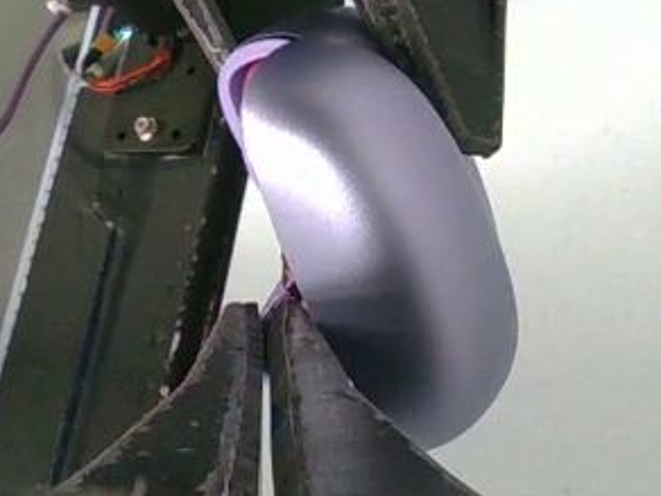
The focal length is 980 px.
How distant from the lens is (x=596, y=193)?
0.44 m

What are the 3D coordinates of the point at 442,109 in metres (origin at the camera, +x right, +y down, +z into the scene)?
(0.017, -0.021, 0.148)

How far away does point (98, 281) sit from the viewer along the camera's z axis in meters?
0.55

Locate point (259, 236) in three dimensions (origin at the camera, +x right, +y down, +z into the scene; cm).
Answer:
(-3.9, -0.6, 51.9)

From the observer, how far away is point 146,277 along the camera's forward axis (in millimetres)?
539

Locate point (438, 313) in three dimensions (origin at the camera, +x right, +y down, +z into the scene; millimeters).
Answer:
(13, 8, 126)

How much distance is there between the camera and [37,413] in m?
0.54

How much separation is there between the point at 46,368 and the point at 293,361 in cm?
46.4

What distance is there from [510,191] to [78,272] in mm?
255

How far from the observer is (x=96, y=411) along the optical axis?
0.53 meters

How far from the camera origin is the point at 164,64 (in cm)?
57.1

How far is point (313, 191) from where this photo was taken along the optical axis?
0.12 meters

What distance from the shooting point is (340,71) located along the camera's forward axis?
0.407ft

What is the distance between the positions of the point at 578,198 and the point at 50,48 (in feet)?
1.23

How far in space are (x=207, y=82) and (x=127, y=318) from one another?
141 millimetres

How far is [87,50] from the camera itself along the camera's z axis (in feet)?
2.01
